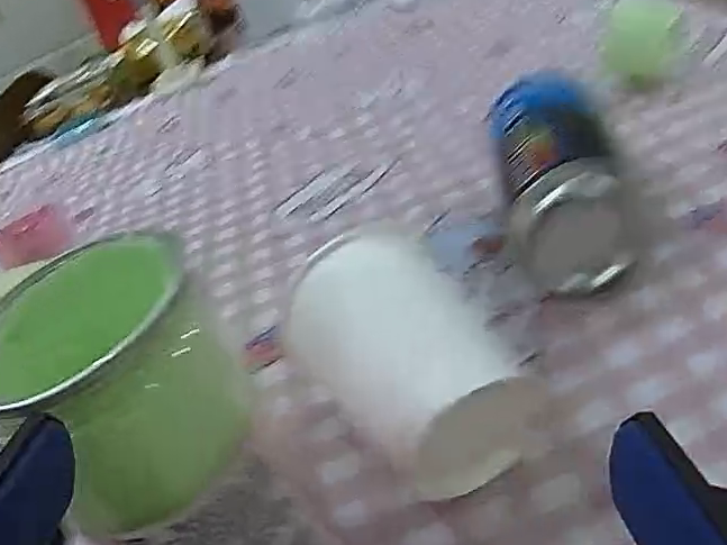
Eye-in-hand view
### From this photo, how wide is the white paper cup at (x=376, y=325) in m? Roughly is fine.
0.06

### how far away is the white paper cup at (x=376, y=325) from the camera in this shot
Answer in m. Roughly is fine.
0.23

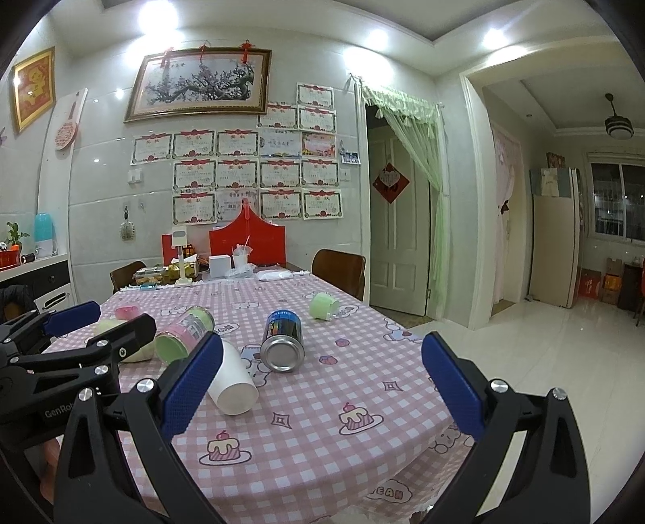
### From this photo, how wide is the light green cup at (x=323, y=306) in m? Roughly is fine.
0.06

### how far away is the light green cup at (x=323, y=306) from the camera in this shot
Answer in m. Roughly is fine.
0.53

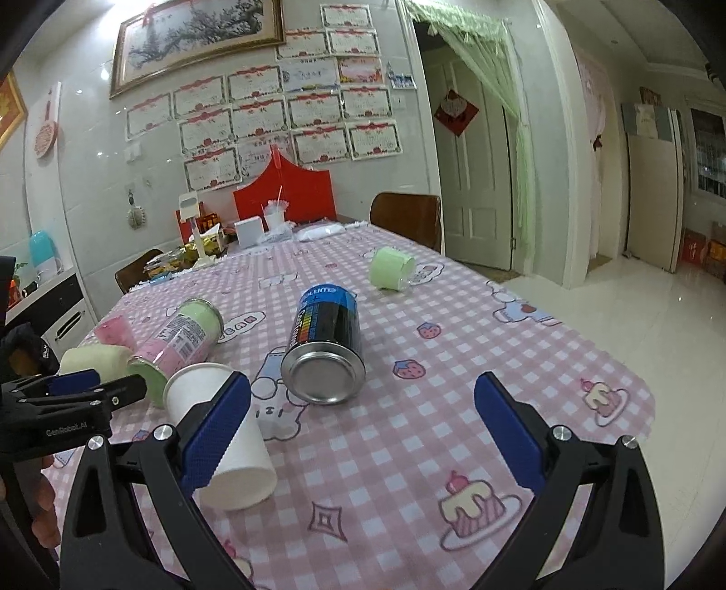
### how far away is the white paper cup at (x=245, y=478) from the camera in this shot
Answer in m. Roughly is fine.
0.12

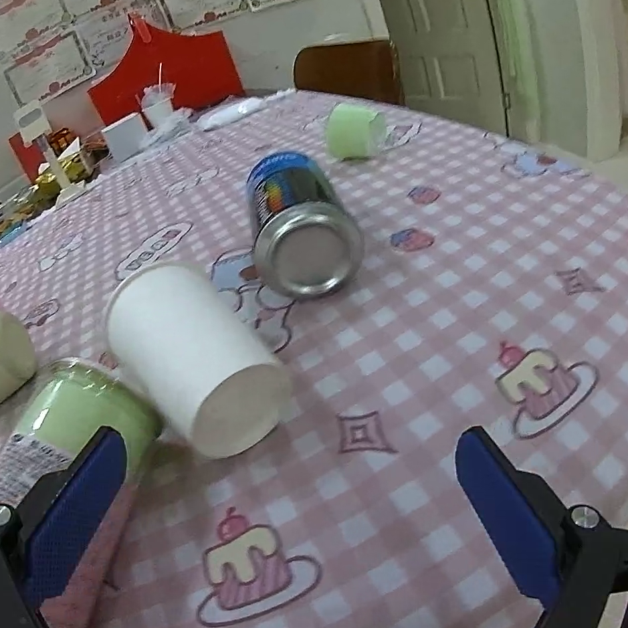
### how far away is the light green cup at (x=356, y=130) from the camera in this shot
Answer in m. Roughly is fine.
0.37

